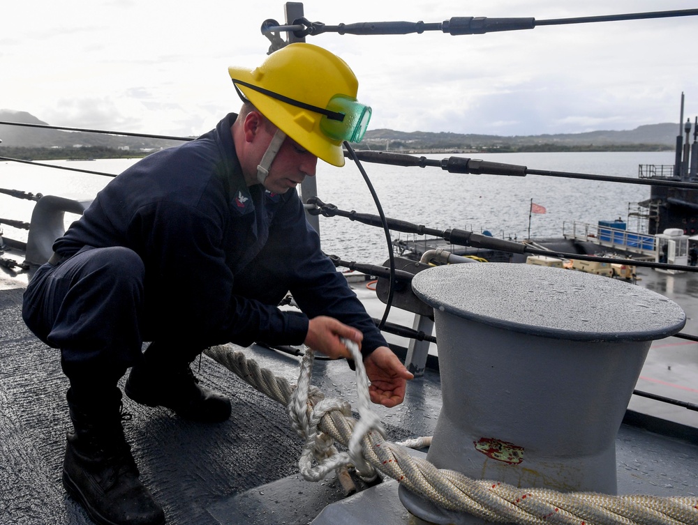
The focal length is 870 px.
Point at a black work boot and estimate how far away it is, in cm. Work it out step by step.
Pixel: (174, 387)
Endpoints: (133, 367), (229, 415)
Span in the image = sqrt((229 - 133)^2 + (415 - 367)^2) = 107 px
Physical span: about 25.7 cm
Distance = focal length * physical span / span in the image = 870 * 25.7 / 107 = 209.0 cm
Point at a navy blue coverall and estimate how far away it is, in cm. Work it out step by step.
Pixel: (187, 264)
Endpoints: (31, 281), (321, 253)
Span in the image = sqrt((321 - 31)^2 + (281 - 253)^2) = 291 px
Physical span: about 58.8 cm
Distance = focal length * physical span / span in the image = 870 * 58.8 / 291 = 175.8 cm
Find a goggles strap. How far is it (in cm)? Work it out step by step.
Pixel: (290, 100)
Endpoints: (232, 82), (343, 118)
Span in the image = sqrt((343 - 232)^2 + (118 - 82)^2) = 117 px
Physical span: about 23.4 cm
Distance = focal length * physical span / span in the image = 870 * 23.4 / 117 = 174.0 cm
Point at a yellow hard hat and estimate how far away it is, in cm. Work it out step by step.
Pixel: (306, 98)
Endpoints: (231, 66), (362, 136)
Span in the image = sqrt((362 - 231)^2 + (136 - 66)^2) = 149 px
Physical span: about 30.1 cm
Distance = focal length * physical span / span in the image = 870 * 30.1 / 149 = 175.8 cm
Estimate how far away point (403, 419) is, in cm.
213.4
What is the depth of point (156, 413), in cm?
212.6
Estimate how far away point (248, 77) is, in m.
1.804
